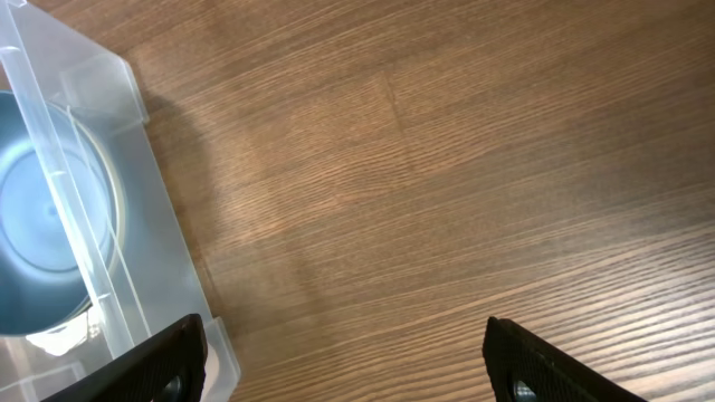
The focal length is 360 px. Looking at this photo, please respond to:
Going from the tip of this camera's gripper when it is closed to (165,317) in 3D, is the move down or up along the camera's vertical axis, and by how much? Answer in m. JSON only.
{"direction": "down", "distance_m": 0.061}

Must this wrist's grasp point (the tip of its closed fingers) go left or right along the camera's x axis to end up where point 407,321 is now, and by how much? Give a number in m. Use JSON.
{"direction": "right", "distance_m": 0.049}

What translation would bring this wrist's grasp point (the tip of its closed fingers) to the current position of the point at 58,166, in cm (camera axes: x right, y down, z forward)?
(-18.4, -5.5, 12.9)

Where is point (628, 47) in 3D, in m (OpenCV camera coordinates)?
(0.226, -0.126, 0.296)

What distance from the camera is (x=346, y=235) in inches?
13.13

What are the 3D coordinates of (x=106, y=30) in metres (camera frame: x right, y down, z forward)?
(-0.244, -0.167, 0.354)

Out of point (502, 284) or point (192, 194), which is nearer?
point (502, 284)

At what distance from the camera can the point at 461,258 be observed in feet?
1.053

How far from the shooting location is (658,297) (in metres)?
0.302

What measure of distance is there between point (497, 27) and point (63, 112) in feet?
1.113

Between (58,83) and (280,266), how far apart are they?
0.721ft

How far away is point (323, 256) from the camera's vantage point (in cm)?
33.7

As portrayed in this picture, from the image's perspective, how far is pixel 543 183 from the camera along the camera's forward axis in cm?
30.9

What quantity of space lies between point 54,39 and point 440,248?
34.5cm

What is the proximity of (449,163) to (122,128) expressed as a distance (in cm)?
29.4

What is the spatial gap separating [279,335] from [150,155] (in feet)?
0.702

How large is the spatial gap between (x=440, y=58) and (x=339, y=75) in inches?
3.56

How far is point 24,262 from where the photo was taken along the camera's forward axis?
34.2 centimetres

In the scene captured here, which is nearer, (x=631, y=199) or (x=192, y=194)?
(x=631, y=199)

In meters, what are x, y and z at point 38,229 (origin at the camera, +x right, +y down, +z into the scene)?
(-0.302, 0.029, 0.343)

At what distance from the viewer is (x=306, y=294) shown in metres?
0.341

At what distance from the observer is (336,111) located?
329 mm

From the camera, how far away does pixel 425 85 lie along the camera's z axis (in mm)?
318

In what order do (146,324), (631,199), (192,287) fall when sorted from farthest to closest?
(192,287)
(631,199)
(146,324)

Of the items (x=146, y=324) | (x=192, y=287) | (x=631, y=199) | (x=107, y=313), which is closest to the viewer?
(x=107, y=313)

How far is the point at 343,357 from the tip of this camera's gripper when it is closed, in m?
0.271

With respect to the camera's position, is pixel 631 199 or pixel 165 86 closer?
pixel 631 199
